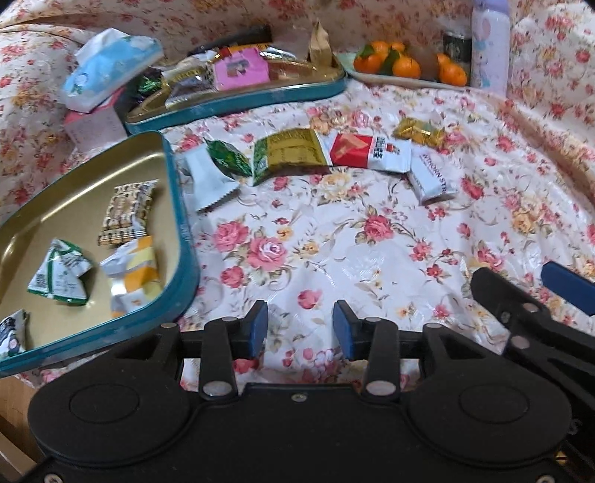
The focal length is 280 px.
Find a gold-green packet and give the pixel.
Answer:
(290,152)

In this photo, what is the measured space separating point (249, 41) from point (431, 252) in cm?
40.9

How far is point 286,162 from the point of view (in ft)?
0.730

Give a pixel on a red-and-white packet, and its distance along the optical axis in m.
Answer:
(368, 152), 0.227 m

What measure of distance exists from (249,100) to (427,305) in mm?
286

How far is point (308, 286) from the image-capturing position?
0.178 meters

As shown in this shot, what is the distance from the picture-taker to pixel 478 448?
3.4 cm

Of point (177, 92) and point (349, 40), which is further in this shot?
point (349, 40)

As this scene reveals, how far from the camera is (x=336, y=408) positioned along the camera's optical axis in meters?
0.054

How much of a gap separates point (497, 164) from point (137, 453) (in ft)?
1.087

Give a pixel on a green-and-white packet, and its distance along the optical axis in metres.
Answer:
[219, 167], 0.223 metres

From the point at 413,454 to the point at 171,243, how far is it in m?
0.213

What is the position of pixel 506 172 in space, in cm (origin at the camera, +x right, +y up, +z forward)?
(21.3, 7.2, 22.3)

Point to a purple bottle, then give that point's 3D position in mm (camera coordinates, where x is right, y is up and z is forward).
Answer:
(489, 45), at (276, 288, 254)

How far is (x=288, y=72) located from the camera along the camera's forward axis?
30.7cm

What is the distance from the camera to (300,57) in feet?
1.020

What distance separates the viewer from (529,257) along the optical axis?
0.172 meters

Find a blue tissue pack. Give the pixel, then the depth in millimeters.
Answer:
(112, 67), 257 millimeters

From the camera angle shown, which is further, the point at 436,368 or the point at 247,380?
the point at 247,380

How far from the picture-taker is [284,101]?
302 millimetres

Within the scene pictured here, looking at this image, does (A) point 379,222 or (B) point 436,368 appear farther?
(A) point 379,222

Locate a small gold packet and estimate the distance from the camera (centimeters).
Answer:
(420, 132), 24.4 centimeters

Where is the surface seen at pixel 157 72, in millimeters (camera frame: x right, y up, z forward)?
(-212, 251, 313)
